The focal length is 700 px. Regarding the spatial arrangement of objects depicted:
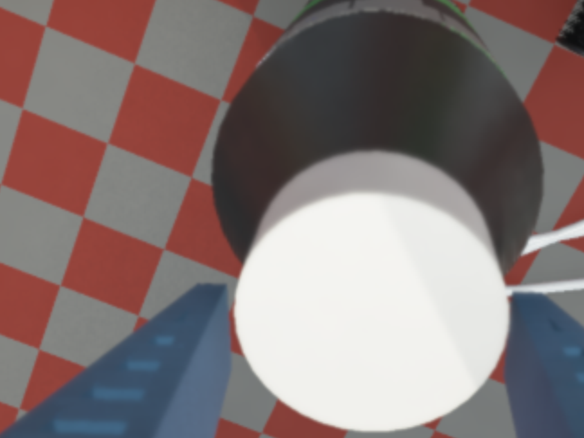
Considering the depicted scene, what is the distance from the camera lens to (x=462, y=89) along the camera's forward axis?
0.095 m

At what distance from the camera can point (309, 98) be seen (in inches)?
3.75

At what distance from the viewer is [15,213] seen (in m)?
0.222

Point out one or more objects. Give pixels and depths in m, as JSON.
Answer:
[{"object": "bottle", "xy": [375, 224], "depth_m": 0.074}]

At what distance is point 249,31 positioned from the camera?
0.188 m

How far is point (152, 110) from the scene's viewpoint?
0.662 feet

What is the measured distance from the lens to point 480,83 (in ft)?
0.321

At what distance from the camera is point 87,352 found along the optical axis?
0.240 meters
